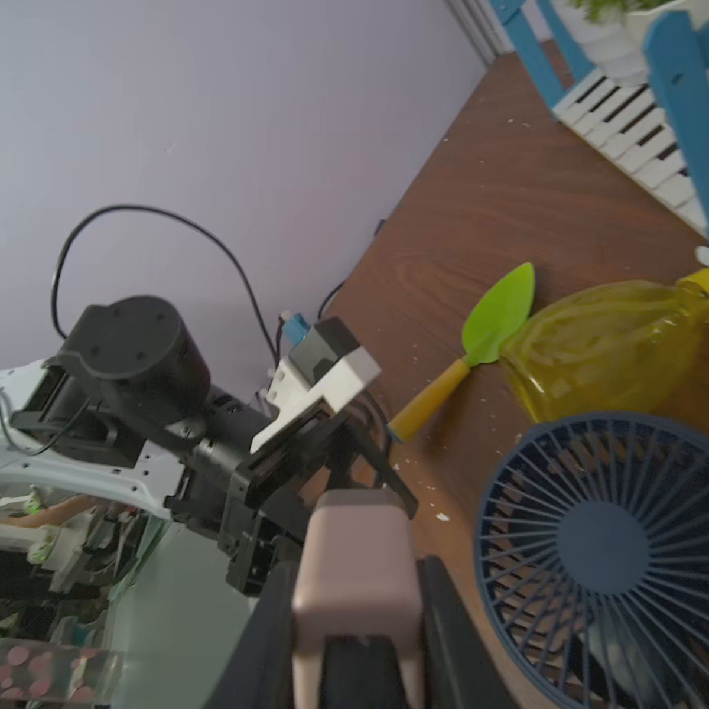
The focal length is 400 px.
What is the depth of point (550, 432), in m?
0.210
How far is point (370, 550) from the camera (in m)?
0.081
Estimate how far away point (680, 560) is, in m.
0.155
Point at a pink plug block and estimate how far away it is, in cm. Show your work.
Location: (352, 571)
Opposite edges: (291, 601), (421, 597)
Size in pixels = √((421 - 291)² + (601 - 597)²) = 130 px
True size ≈ 2.4 cm
Distance = focal length · true size / size in pixels = 400 · 2.4 / 130 = 7.4 cm
